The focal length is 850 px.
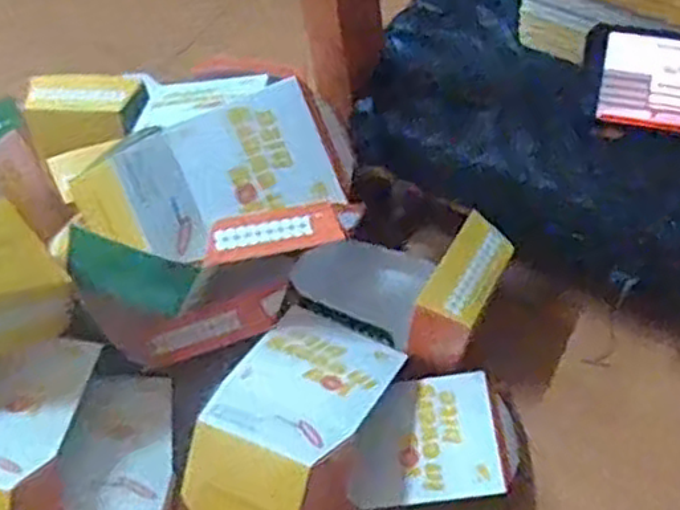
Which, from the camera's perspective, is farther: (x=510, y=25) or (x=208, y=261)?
(x=510, y=25)

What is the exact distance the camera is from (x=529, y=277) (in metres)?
0.72

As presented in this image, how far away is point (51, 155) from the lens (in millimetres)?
810

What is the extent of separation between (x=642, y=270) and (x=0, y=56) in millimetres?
846

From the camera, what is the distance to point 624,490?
2.136ft

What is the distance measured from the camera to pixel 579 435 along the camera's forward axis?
0.68 meters

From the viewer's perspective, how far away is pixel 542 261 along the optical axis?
719 mm

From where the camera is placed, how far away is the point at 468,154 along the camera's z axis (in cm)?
71.2

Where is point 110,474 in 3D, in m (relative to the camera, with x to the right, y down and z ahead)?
(-0.157, 0.152, 0.613)

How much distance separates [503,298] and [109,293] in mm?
319

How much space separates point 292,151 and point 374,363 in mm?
180

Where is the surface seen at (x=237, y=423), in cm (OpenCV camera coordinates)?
(-7.0, 11.7, 60.6)

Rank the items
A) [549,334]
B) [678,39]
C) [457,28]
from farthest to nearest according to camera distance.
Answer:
[457,28] > [549,334] > [678,39]

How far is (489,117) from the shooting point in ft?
2.33

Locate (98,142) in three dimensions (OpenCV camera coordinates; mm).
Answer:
(-221, -104, 807)

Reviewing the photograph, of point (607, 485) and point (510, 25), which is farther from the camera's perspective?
point (510, 25)

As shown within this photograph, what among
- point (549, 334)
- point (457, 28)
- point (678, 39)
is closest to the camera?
point (678, 39)

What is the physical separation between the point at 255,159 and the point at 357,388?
19.3cm

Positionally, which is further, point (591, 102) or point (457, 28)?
point (457, 28)

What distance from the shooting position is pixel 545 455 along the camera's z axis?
670mm

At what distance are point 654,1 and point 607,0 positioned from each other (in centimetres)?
4.0

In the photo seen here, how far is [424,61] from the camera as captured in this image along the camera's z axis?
751 mm

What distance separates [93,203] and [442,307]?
28.9 centimetres
